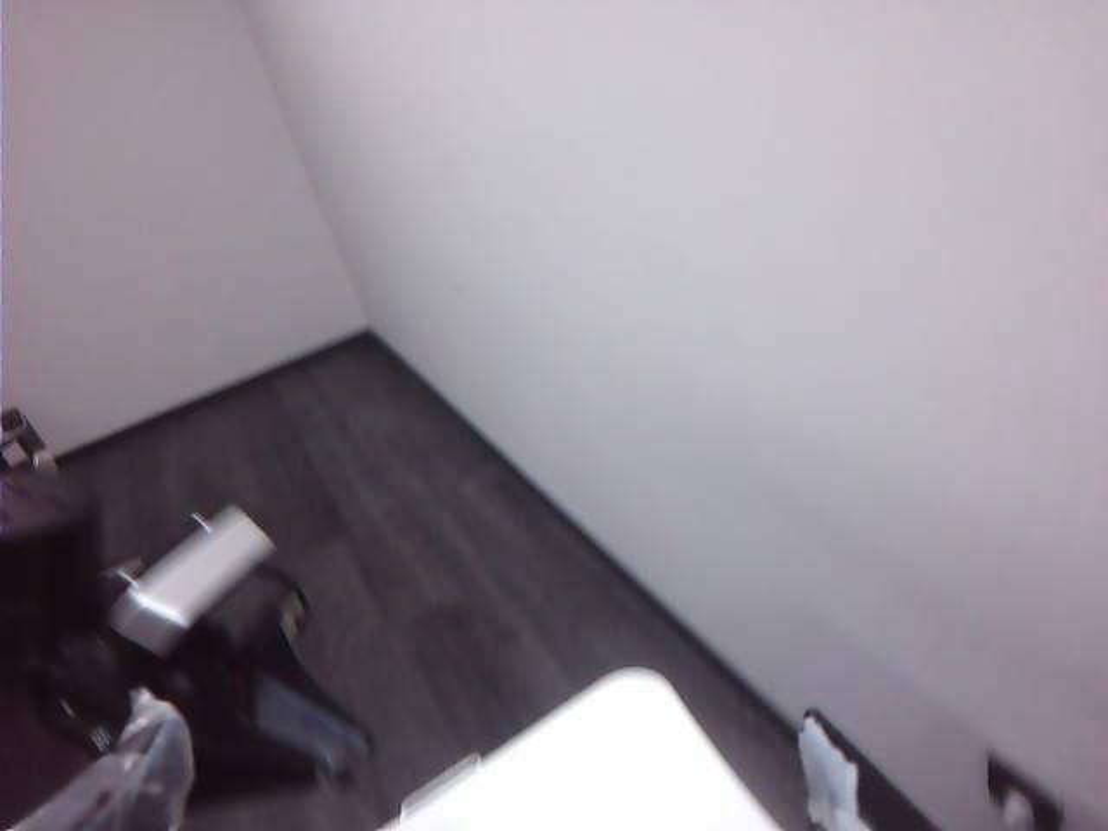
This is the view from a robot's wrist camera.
> How broad is the grey cylinder located at (191, 580), in centimetres?
2.8
